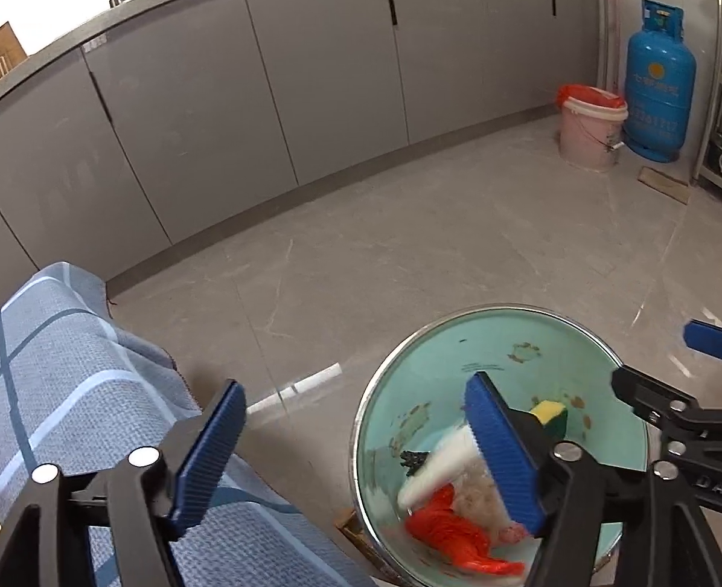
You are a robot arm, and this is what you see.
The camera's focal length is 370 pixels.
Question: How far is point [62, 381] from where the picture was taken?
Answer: 176 millimetres

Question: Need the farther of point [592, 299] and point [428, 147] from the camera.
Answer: Point [428, 147]

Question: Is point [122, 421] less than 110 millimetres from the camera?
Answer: No

